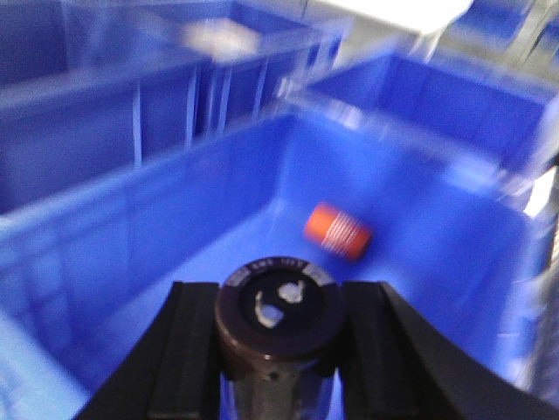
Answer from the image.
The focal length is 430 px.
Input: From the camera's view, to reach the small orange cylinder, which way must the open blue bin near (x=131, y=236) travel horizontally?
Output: right
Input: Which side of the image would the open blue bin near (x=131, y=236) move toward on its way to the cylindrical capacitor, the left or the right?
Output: right
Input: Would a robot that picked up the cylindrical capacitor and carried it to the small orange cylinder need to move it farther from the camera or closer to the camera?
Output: farther
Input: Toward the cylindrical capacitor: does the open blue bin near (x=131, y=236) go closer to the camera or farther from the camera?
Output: closer
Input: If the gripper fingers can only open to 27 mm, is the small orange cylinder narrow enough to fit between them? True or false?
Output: false
